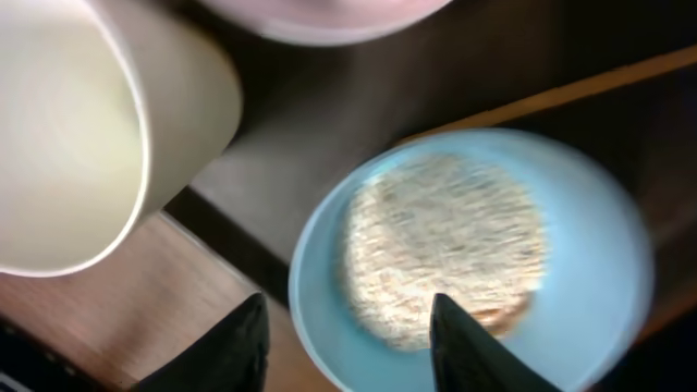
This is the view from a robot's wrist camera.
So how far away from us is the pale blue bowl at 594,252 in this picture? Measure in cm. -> 15
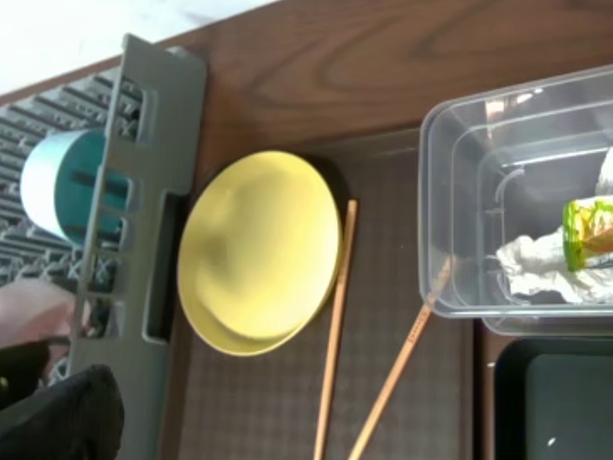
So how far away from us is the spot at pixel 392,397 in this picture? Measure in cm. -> 41
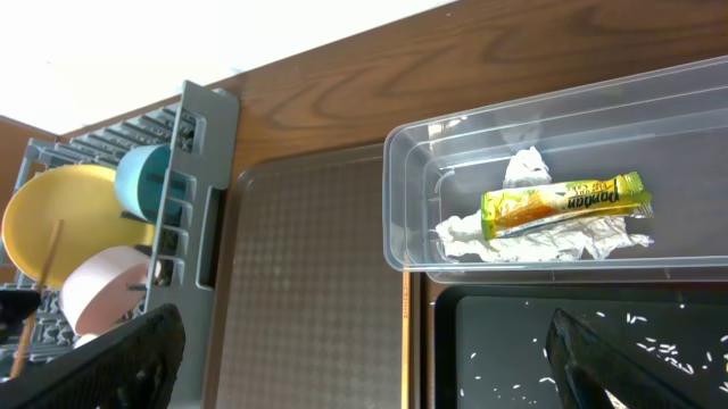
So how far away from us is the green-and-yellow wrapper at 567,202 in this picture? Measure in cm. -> 32
